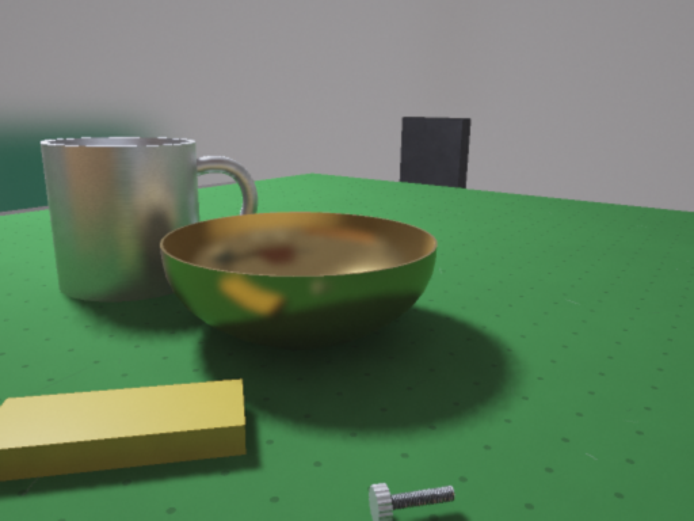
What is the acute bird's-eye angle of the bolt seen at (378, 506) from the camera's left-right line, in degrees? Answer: 13
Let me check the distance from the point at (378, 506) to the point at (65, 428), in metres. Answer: 0.095
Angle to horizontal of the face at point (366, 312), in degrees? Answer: 66
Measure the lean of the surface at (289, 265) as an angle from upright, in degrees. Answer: 44
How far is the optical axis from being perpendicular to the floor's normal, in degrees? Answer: 16
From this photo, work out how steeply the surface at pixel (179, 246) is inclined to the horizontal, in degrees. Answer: 83
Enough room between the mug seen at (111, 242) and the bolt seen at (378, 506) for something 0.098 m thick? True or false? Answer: True
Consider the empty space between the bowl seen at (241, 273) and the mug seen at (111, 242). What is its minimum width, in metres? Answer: 0.026
